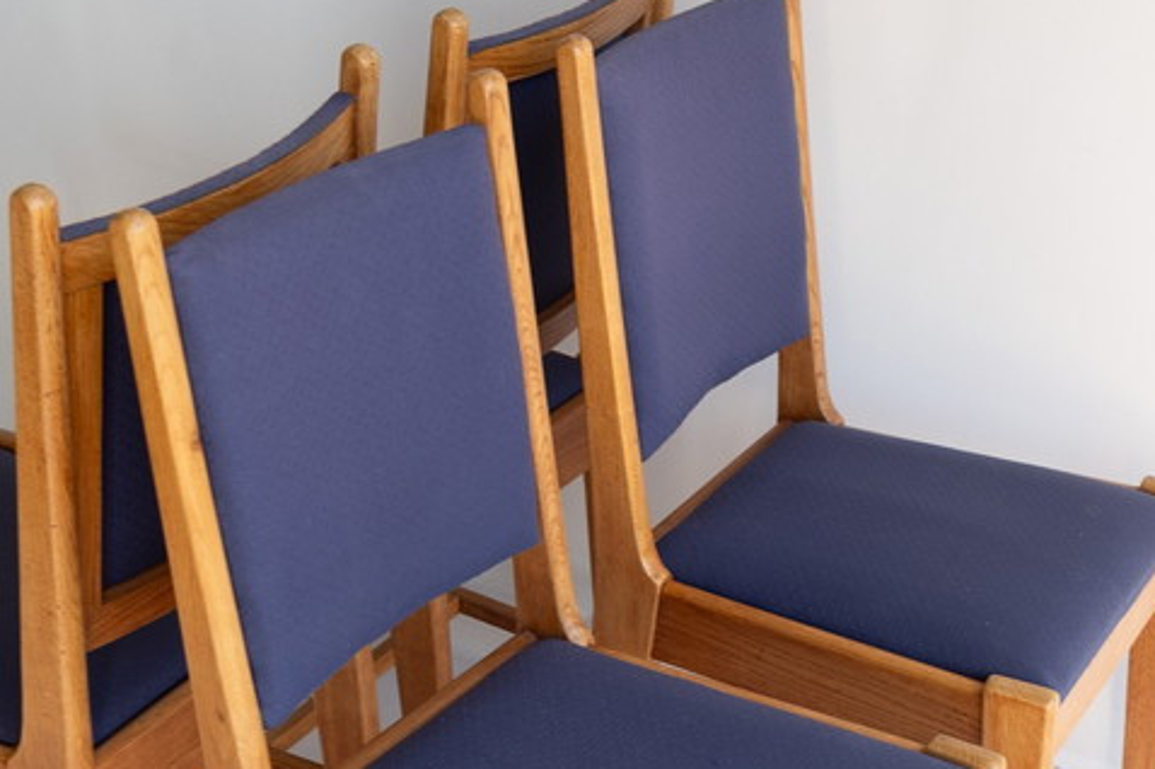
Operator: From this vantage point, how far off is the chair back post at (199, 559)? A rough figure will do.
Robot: 187cm.
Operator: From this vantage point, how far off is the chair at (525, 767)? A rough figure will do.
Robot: 202cm.
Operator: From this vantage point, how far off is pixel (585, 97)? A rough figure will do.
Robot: 212cm.
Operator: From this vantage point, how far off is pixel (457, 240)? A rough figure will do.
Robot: 202cm.
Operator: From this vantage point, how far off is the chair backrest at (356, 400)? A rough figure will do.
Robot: 195cm.
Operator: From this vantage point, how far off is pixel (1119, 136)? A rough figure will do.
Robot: 241cm.
